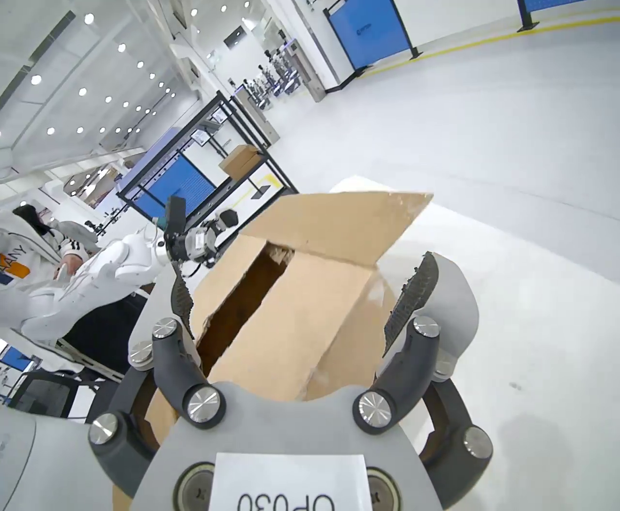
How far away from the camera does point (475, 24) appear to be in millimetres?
1974

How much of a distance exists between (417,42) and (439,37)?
30.3 cm

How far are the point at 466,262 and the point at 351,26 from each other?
4.317 metres

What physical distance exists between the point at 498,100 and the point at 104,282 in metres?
2.149

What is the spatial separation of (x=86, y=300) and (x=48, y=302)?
8.9 centimetres

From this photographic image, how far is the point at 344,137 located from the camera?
8.135 ft

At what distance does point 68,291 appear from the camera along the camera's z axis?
1.587 feet

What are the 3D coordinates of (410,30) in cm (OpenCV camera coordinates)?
(144.8, -270.3, 255.1)

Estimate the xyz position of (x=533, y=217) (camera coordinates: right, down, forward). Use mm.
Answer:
(948, -134, 821)

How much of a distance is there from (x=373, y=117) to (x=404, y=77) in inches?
29.14

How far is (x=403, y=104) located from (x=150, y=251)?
252.2cm

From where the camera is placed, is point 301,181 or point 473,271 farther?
point 301,181

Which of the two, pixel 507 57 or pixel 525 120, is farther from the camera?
pixel 507 57

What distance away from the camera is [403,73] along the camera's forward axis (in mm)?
2568

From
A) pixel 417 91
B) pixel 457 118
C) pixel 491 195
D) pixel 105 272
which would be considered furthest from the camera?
pixel 417 91

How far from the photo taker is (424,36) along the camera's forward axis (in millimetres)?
2487

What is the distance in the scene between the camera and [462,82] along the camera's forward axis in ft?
5.513

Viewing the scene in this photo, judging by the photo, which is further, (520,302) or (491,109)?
(491,109)

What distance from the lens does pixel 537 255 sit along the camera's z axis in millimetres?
257

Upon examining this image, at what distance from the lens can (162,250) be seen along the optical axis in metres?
0.488

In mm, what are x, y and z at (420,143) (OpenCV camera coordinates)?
(910, -766, 1573)

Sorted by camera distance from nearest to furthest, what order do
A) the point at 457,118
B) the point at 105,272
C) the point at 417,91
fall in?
the point at 105,272 < the point at 457,118 < the point at 417,91

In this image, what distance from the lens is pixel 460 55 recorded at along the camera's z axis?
196.5 centimetres
